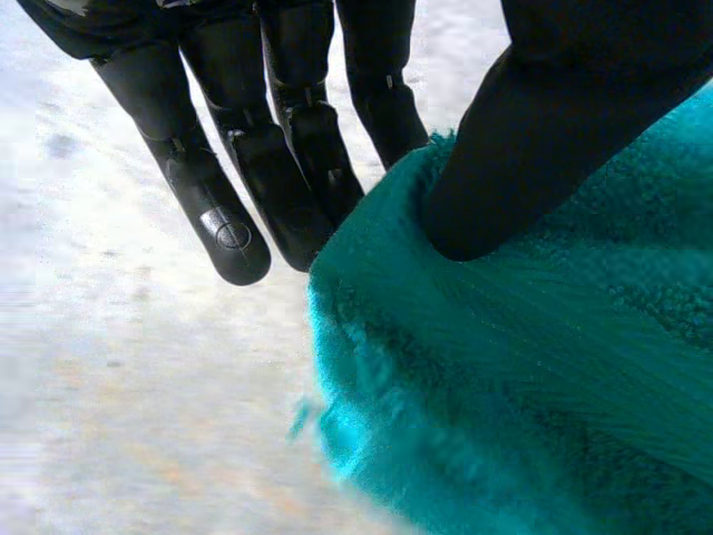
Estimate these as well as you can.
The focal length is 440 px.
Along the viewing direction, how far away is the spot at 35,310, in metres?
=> It's about 0.639m away.
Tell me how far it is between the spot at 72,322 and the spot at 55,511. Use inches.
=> roughly 9.7in
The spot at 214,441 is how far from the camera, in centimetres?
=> 58.2cm from the camera.
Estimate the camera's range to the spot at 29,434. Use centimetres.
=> That's 58.5cm.
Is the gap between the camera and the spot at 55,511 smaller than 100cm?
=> yes
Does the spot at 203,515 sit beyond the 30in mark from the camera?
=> no
